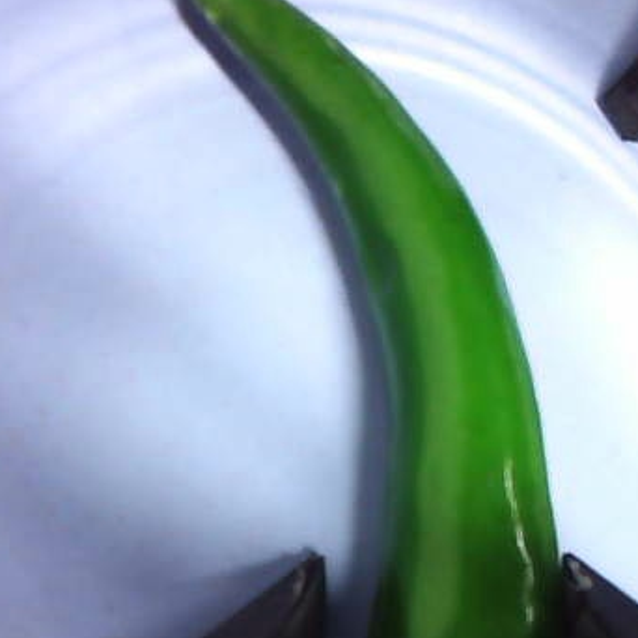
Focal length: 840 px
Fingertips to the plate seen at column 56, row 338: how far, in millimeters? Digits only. 71
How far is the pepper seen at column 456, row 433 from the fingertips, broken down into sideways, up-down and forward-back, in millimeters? right by 2, up by 24, forward by 4
